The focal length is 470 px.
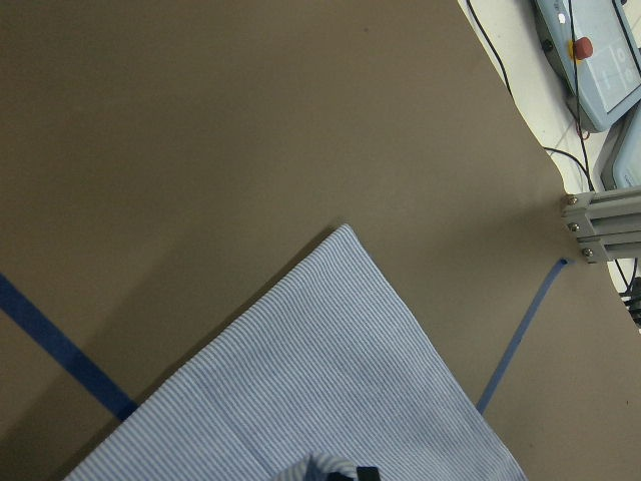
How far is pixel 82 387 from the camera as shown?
22.0 cm

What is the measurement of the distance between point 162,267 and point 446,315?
0.215 m

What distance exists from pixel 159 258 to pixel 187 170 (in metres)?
0.051

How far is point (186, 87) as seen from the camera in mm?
265

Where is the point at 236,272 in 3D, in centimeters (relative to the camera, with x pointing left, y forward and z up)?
(4.9, 26.9, -1.7)

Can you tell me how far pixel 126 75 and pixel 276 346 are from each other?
17.0 centimetres

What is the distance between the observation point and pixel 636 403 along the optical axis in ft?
1.660

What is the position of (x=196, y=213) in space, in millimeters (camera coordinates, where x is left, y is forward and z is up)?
(69, 260, 16)

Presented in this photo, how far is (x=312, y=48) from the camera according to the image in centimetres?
31.7

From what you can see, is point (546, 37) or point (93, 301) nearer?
point (93, 301)

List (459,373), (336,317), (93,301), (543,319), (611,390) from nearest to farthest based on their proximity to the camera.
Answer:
(93,301)
(336,317)
(459,373)
(543,319)
(611,390)

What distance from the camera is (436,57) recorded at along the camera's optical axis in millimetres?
385

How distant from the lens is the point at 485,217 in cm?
39.7

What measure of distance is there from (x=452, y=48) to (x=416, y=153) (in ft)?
0.365

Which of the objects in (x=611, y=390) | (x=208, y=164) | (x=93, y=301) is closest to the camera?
(x=93, y=301)

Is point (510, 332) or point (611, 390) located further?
point (611, 390)

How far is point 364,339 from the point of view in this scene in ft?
1.016

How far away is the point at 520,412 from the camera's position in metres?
0.392

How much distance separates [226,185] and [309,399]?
0.449 ft

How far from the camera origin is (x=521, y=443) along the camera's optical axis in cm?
38.8

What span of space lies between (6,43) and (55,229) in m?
0.091

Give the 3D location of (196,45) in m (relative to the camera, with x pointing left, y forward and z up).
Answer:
(0.072, 0.270, 0.115)

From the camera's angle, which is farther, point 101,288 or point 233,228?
point 233,228
